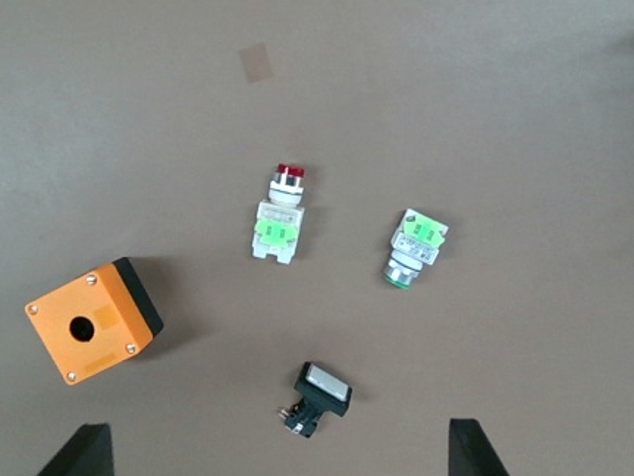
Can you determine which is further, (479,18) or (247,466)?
(247,466)

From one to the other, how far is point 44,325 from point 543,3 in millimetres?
490

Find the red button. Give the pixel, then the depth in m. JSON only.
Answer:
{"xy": [281, 218], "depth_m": 0.478}

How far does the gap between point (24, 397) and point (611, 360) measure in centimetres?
54.8

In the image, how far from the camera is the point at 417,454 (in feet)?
1.75

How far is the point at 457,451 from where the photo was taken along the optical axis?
0.463 ft

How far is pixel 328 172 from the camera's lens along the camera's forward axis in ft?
1.62

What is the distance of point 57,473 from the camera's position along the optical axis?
0.12 m

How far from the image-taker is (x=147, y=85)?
492mm

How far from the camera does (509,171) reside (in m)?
0.48

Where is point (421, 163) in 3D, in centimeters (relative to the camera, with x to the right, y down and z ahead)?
(9.1, -6.4, 48.9)

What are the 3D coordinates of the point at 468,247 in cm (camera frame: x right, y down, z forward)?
(13.3, 0.8, 49.8)

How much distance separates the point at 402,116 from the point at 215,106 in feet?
0.53

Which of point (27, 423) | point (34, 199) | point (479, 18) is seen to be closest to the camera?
point (479, 18)

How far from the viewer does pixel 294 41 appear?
1.569 feet

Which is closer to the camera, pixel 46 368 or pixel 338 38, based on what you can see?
pixel 338 38

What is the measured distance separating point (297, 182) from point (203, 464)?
288mm

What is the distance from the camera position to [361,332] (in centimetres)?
51.7
